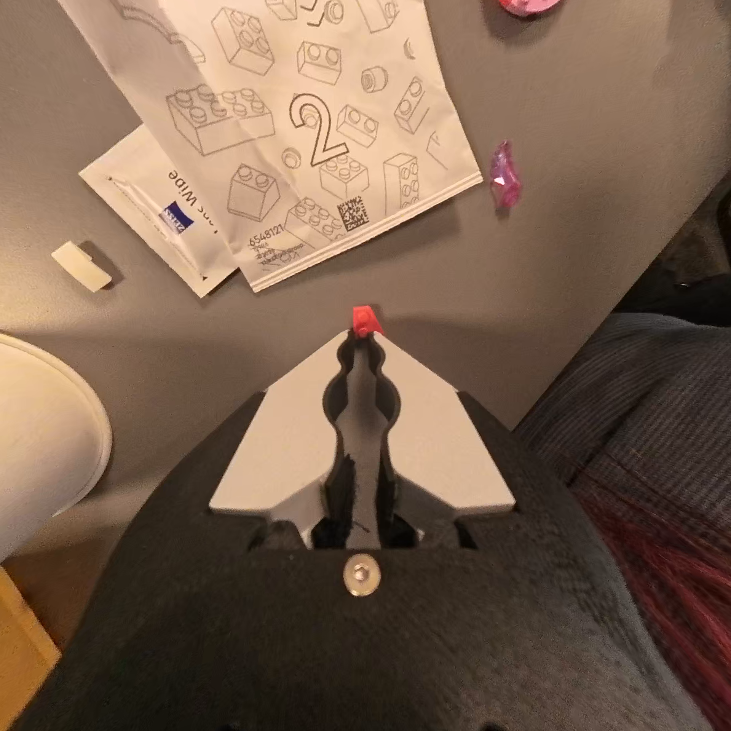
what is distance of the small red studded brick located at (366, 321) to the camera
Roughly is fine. Around 15 centimetres.
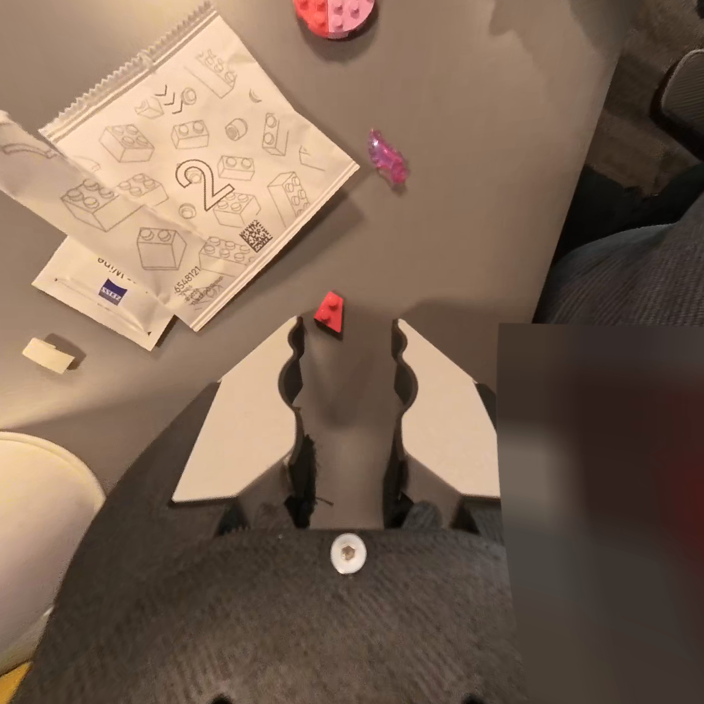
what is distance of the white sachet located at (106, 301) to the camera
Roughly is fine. Around 13 centimetres.
